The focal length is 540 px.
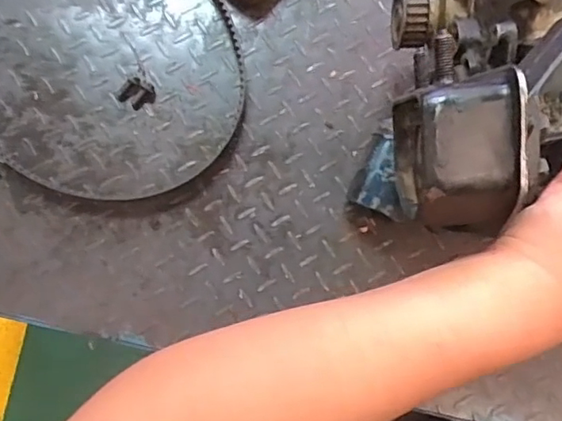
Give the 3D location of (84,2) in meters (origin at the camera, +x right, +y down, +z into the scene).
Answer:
(-0.239, -0.253, 0.648)

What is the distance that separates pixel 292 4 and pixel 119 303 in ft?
1.35

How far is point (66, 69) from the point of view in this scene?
64.0 centimetres

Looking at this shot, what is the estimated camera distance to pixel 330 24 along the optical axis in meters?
0.67

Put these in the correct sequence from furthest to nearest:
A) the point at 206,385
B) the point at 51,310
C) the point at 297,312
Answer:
the point at 51,310, the point at 297,312, the point at 206,385

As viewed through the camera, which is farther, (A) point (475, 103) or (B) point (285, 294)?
(B) point (285, 294)

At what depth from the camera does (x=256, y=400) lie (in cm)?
25.4

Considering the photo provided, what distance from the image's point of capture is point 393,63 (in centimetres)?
66.2

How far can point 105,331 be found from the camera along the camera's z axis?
0.59 meters

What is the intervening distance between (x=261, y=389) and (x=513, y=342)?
130mm

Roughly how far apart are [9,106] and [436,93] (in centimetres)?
52.5

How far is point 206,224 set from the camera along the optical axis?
0.63 m

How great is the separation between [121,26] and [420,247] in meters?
0.44

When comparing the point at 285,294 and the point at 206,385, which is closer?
the point at 206,385

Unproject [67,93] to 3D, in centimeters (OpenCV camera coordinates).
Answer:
(-25.4, -13.9, 63.3)

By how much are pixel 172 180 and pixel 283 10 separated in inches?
9.75

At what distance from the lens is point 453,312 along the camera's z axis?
0.930 feet

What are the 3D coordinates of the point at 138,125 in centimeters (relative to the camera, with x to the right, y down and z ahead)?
(-16.8, -10.1, 63.3)

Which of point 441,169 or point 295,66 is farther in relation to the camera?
point 295,66

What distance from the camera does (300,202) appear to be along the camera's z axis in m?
0.64

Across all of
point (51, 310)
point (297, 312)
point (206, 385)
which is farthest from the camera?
point (51, 310)

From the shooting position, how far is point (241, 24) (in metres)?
0.66

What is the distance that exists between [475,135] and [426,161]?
0.03 metres
